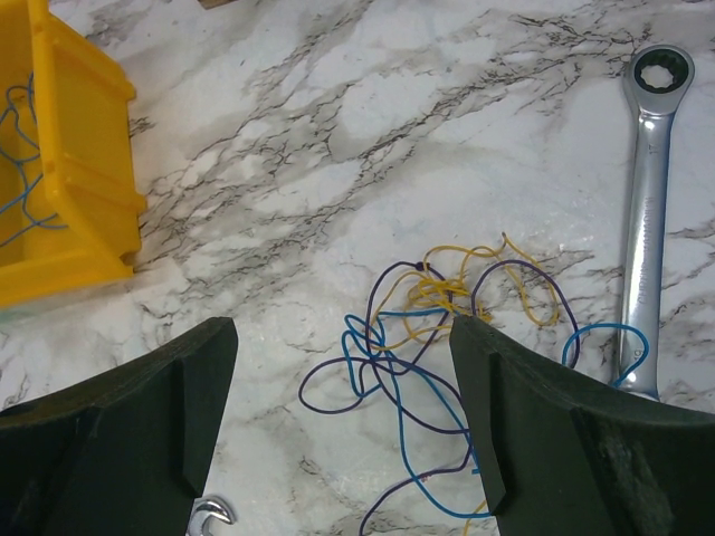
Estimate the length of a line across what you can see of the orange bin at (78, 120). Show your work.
Actual size ≈ 16.3 cm
Opposite edges: (73, 30), (73, 287)
Size in the image = 287 − 30 = 257 px
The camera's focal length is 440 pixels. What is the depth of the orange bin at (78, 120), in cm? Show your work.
Depth = focal length × actual size ÷ size in the image = 440 × 16.3 ÷ 257 = 27.9 cm
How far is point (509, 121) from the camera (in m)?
0.261
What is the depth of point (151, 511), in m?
0.090
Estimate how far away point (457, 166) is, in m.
0.264
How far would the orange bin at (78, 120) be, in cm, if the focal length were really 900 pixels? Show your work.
Depth = focal length × actual size ÷ size in the image = 900 × 16.3 ÷ 257 = 57.1 cm
